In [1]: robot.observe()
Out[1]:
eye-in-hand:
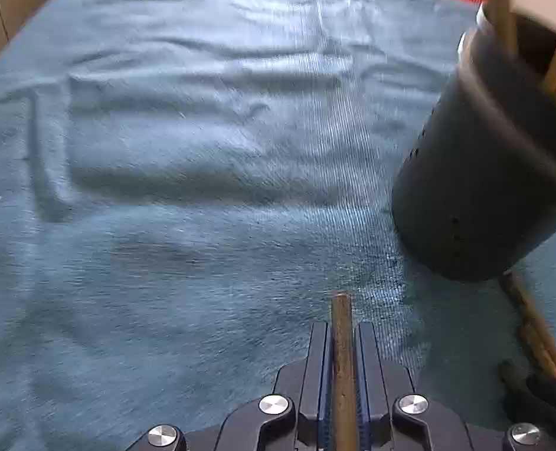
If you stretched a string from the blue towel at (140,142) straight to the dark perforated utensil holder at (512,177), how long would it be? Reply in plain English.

From the blue towel at (140,142) to the dark perforated utensil holder at (512,177) it is 17.1 cm.

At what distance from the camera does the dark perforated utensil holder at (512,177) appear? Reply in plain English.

The dark perforated utensil holder at (512,177) has a depth from the camera of 9.6 cm.

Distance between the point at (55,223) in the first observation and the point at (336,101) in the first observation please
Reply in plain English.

The point at (55,223) in the first observation and the point at (336,101) in the first observation are 16.9 cm apart.

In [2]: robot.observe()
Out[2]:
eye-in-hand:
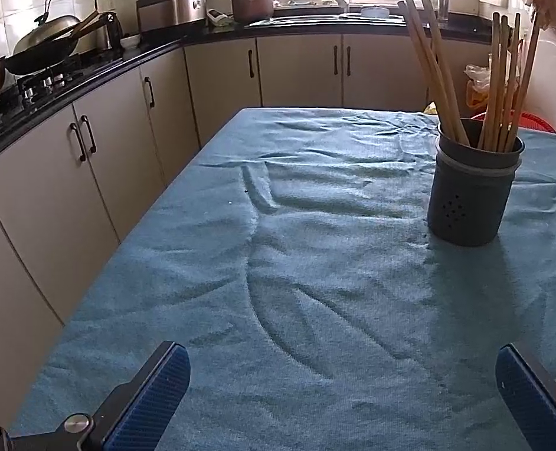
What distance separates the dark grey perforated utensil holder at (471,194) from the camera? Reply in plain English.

The estimated depth of the dark grey perforated utensil holder at (471,194) from the camera is 27.8 cm.

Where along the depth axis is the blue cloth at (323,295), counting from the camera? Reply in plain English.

The camera sees the blue cloth at (323,295) at a depth of 28.5 cm.

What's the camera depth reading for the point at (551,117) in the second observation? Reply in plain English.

In camera coordinates, the point at (551,117) in the second observation has a depth of 85.2 cm.

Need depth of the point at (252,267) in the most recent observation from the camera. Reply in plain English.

Relative to the camera, the point at (252,267) in the most recent observation sits at a depth of 31.9 cm.

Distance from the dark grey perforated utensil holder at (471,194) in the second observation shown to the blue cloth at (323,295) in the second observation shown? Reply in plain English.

The segment joining the blue cloth at (323,295) in the second observation shown and the dark grey perforated utensil holder at (471,194) in the second observation shown has a length of 15.4 cm.

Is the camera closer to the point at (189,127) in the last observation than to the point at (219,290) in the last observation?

No

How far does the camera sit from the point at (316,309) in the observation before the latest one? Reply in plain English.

From where the picture was taken, the point at (316,309) in the observation before the latest one is about 14.3 cm away.

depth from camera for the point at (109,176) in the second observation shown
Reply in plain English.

The distance from the camera to the point at (109,176) in the second observation shown comes out to 116.8 cm.

